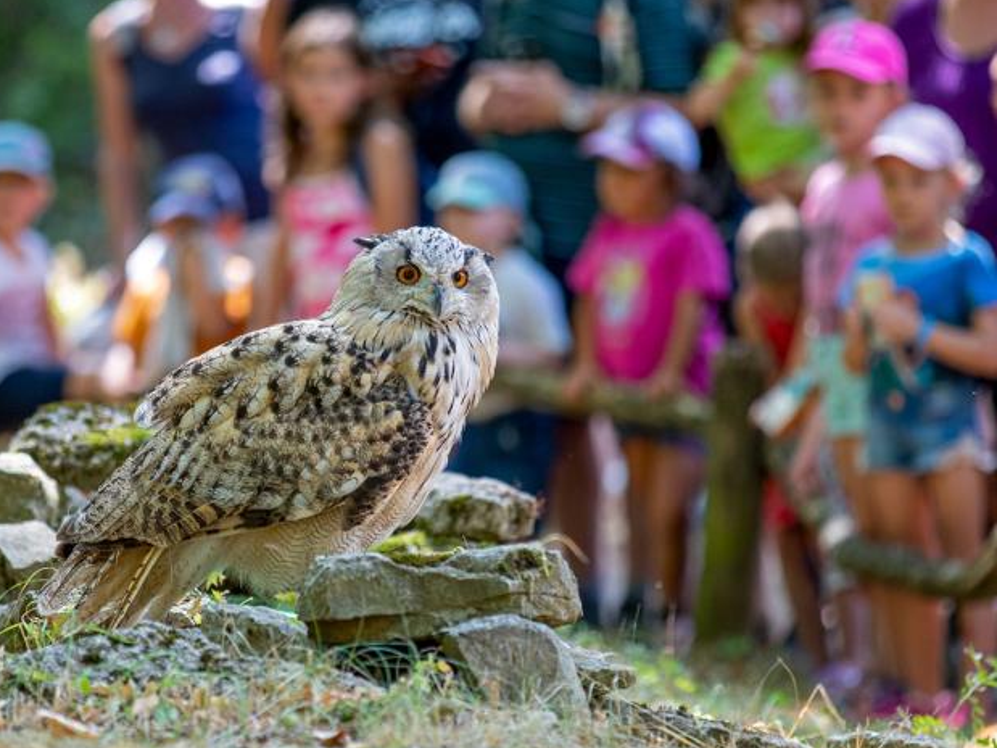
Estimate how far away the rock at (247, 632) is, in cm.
944.5
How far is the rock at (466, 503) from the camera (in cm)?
1217.2
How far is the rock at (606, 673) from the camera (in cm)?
965.6
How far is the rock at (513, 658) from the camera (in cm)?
921.9
